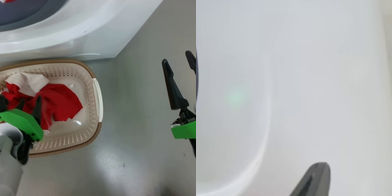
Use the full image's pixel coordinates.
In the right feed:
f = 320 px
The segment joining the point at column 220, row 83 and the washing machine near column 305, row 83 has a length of 8.5cm.
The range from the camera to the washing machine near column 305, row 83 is 19.1cm.
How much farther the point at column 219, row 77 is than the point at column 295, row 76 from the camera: 5.9cm.
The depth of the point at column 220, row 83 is 25.4cm.
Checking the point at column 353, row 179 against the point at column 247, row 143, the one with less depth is the point at column 353, row 179.
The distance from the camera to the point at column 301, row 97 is 19.8cm.
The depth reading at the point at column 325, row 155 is 21.8cm.
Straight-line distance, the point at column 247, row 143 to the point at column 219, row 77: 5.8cm.
